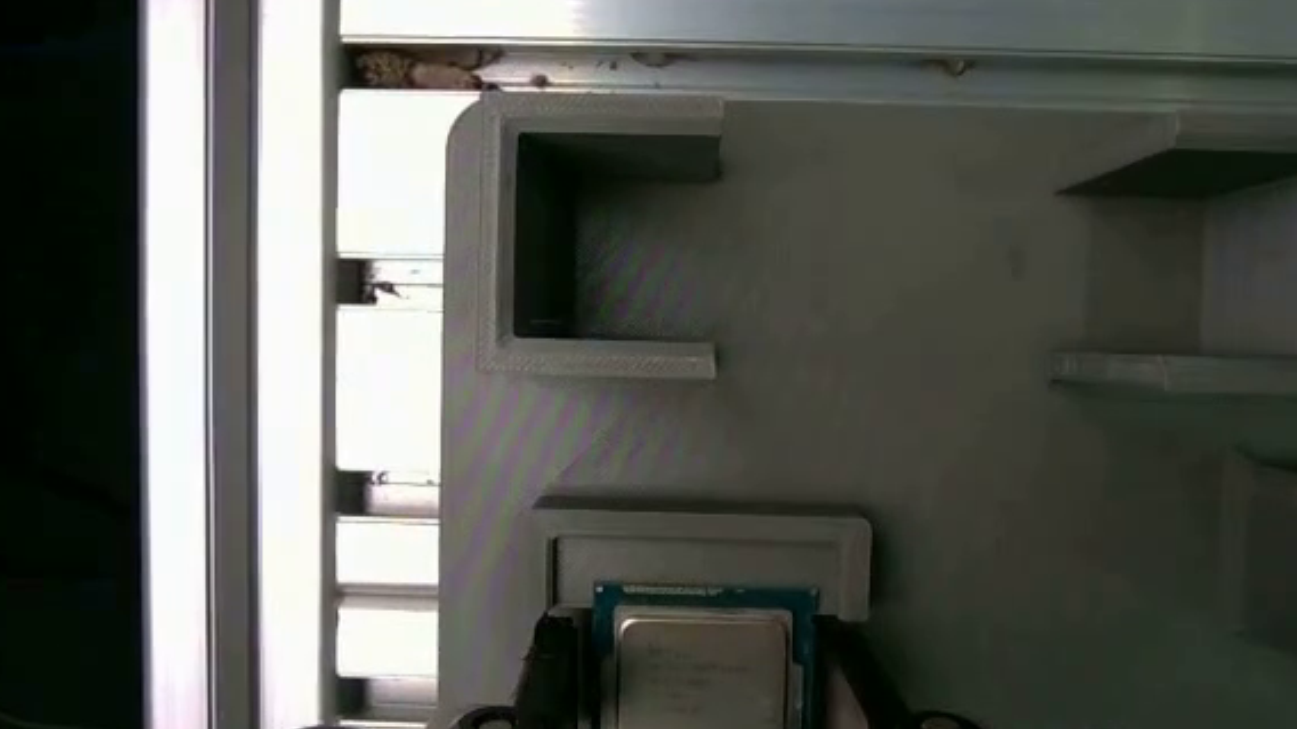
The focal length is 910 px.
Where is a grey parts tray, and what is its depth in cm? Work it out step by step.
Position in the image: (597, 542)
Endpoints: (547, 552), (868, 567)
Apparent size = sqrt((868 - 547)^2 + (567 - 552)^2) = 321 px
Real size: about 5.4 cm
Depth = focal length * real size / apparent size = 910 * 5.4 / 321 = 15.3 cm
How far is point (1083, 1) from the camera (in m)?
0.17
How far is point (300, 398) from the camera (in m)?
0.17
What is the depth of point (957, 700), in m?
0.16
